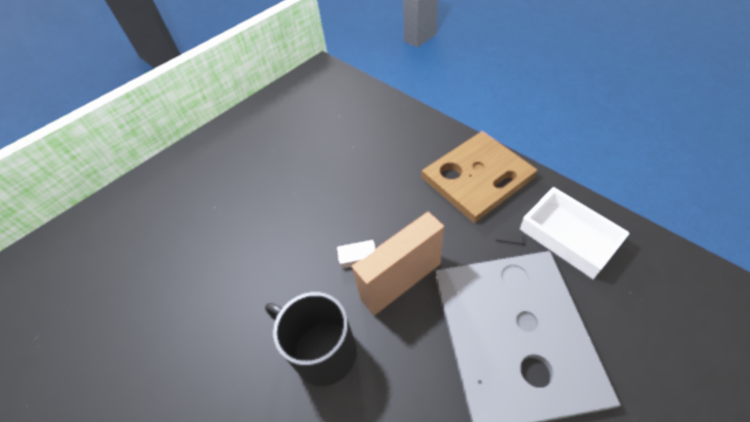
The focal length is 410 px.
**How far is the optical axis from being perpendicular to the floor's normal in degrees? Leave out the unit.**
54

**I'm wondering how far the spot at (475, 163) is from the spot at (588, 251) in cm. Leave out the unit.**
23.4

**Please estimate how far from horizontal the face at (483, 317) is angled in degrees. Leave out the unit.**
0

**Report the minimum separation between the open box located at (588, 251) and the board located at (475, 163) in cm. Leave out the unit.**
4.7

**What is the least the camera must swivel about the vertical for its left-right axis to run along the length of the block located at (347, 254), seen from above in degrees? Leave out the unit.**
10

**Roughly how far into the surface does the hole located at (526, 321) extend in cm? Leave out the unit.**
0.6

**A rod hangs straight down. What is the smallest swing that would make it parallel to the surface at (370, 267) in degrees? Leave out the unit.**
89

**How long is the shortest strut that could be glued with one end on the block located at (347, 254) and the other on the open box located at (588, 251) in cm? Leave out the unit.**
23.6

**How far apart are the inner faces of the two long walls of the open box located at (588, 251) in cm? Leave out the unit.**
7.3

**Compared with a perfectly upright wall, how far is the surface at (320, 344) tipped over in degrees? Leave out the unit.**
90

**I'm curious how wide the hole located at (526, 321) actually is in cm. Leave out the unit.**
2.9

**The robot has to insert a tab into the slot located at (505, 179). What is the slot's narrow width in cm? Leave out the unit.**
2.1

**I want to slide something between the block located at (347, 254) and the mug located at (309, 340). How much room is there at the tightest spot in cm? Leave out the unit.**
8.6

